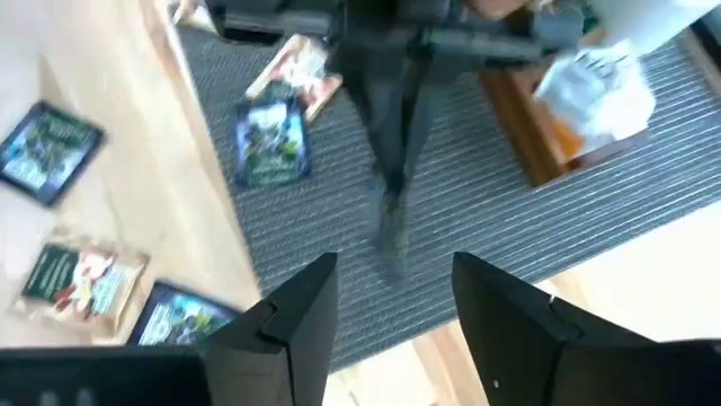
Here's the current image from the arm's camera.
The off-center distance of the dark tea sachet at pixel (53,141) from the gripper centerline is 10.5 inches left.
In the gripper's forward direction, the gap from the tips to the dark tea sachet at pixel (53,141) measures 7.8 inches.
